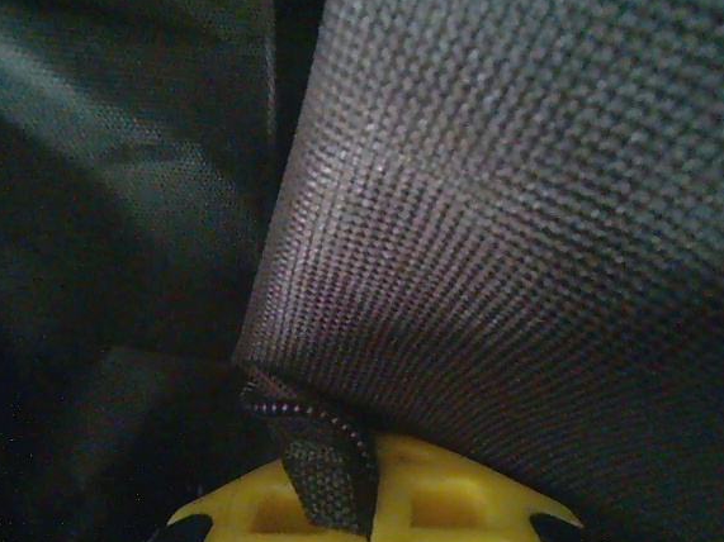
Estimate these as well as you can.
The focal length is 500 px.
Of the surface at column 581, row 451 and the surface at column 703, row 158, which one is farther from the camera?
The surface at column 581, row 451
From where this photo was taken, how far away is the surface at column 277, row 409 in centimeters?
6.5 cm
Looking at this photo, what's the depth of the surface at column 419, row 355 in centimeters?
6.6 cm
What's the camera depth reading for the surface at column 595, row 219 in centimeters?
4.9 cm
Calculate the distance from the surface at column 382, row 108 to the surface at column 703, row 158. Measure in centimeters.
2.9 cm
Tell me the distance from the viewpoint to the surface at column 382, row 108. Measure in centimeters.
5.0 cm
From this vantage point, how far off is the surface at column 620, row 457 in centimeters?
6.2 cm
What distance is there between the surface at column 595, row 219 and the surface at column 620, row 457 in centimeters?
3.3 cm
